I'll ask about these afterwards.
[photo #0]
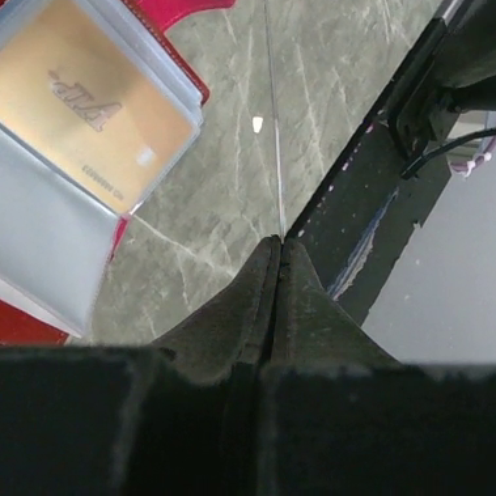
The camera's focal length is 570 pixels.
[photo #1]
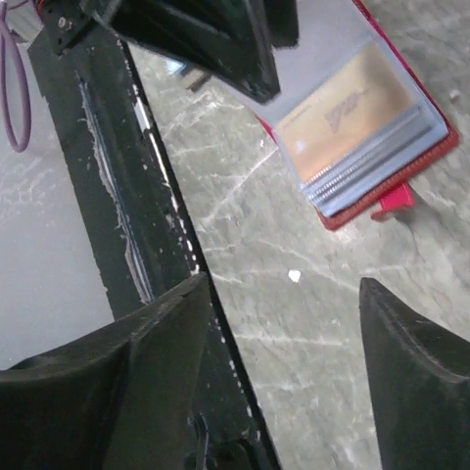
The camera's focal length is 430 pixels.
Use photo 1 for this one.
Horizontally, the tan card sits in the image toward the right.
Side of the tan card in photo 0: left.
